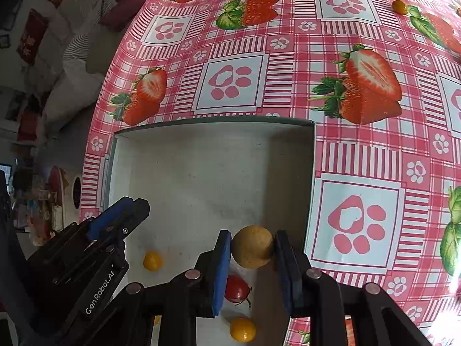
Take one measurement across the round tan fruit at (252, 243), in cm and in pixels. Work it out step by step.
Real size ≈ 2.6 cm
Opposite edges: (252, 224), (252, 269)
Apparent size = 269 - 224 = 45 px
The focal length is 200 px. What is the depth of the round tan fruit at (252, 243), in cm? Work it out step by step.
Distance = focal length × real size / apparent size = 200 × 2.6 / 45 = 11.6 cm
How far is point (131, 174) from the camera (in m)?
0.21
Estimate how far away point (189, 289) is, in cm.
6.6
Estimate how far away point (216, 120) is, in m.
0.14
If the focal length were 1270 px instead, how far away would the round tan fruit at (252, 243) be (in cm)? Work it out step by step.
Distance = focal length × real size / apparent size = 1270 × 2.6 / 45 = 73.4 cm
